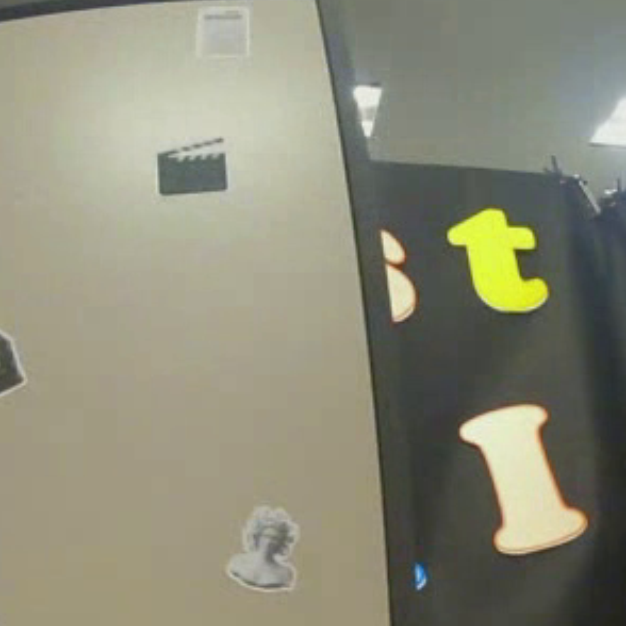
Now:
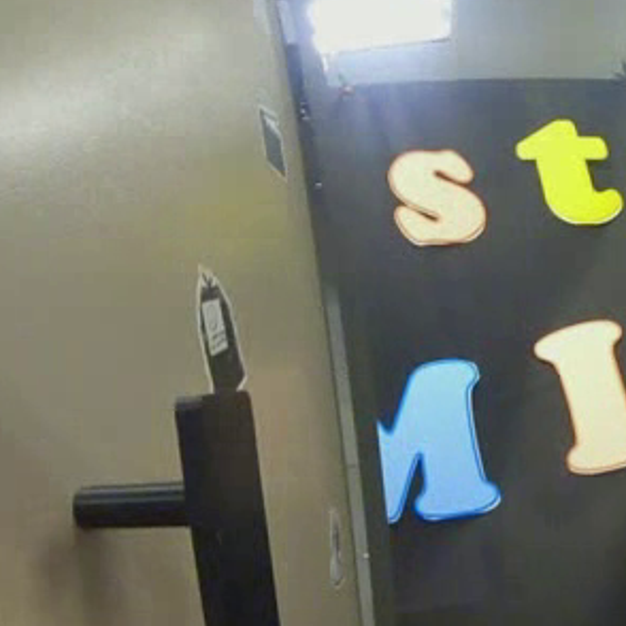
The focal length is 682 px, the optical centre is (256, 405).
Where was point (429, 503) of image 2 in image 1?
hidden
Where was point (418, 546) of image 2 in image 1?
hidden
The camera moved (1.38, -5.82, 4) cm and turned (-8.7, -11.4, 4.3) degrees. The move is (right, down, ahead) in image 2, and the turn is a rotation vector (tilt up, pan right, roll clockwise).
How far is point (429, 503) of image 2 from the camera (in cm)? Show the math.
Same point in image 1: hidden, so can't triangulate
Depth by eye ≈ 110.3 cm
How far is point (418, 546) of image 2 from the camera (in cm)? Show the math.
Same point in image 1: hidden, so can't triangulate
Depth by eye ≈ 109.0 cm
